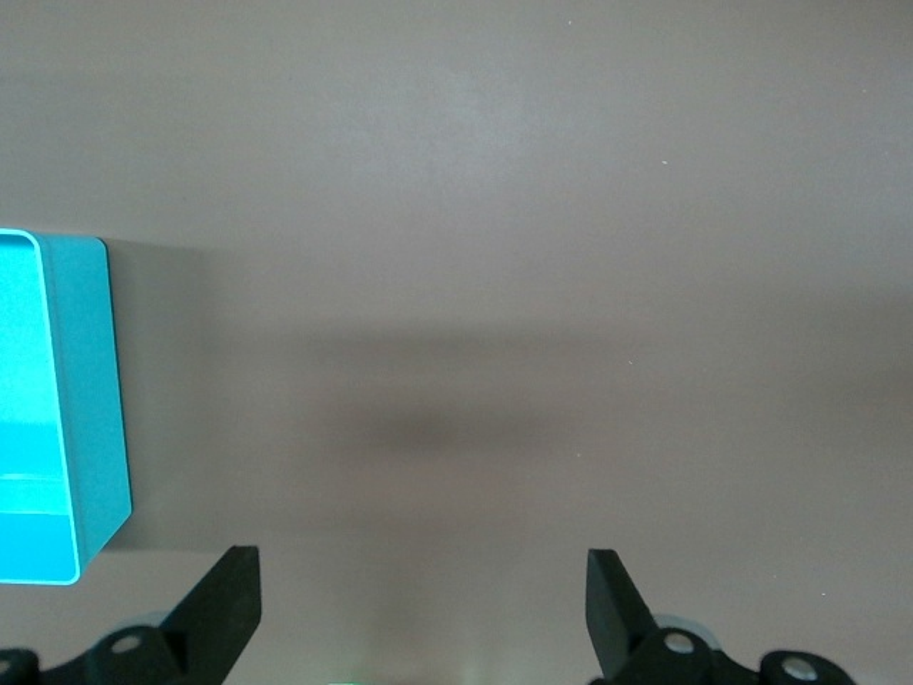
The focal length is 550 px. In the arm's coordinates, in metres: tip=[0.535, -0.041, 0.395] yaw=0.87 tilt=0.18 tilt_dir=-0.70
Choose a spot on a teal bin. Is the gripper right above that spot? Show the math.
Teal bin: pixel (52, 353)
Going straight down, the gripper lands at: (449, 307)
Offset right in the picture ≈ -0.330 m
Offset up in the picture ≈ -0.013 m
Picture right, in the arm's axes = (cos(yaw), sin(yaw)) = (cos(0.87), sin(0.87)) = (0.645, 0.764)
Picture up, in the arm's axes = (-sin(yaw), cos(yaw)) = (-0.764, 0.645)
Move = offset right × picture right + offset up × picture up = -0.330 × (0.645, 0.764) + (-0.013) × (-0.764, 0.645) = (-0.203, -0.261) m
Goal = tip + move = (0.535, -0.041) + (-0.203, -0.261) = (0.332, -0.302) m
Distance to move = √((-0.203)² + (-0.261)²) = 0.331 m
Lined up (within 0.02 m)? 0.331 ≥ 0.02, so no
